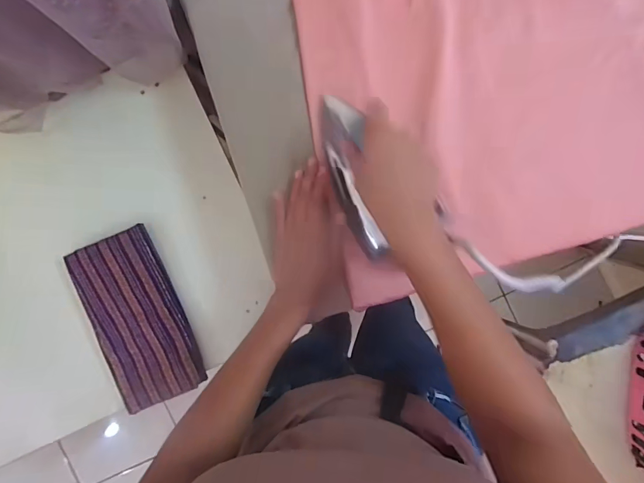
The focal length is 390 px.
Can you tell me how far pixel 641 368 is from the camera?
85.5 centimetres

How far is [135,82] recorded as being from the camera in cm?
60.4

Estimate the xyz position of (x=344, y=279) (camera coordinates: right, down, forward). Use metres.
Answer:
(0.028, 0.048, 0.493)

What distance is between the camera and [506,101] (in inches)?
19.54

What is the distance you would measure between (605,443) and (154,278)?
0.992 m

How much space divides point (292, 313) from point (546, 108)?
0.398m

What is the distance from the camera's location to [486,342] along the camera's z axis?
0.331 metres

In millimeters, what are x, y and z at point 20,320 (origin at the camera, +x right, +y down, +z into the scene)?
(-628, 164, 799)

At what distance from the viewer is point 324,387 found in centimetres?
42.3

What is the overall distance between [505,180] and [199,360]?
0.519 metres

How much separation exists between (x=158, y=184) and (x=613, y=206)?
2.399ft

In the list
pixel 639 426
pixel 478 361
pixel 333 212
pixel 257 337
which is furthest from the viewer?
pixel 639 426

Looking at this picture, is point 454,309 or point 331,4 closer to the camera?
point 454,309

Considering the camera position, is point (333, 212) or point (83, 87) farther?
point (83, 87)

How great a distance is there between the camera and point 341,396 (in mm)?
410

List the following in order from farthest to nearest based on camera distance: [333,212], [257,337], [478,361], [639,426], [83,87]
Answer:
[639,426]
[83,87]
[333,212]
[257,337]
[478,361]

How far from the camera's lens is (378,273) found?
500mm

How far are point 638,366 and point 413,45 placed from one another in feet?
2.796

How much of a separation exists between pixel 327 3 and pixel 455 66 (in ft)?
0.572

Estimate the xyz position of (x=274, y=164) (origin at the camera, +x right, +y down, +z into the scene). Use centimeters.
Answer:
(-5.8, -9.3, 47.2)

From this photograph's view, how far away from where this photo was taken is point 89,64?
56.6 centimetres

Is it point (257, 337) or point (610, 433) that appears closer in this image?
point (257, 337)

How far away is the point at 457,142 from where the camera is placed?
1.620 ft
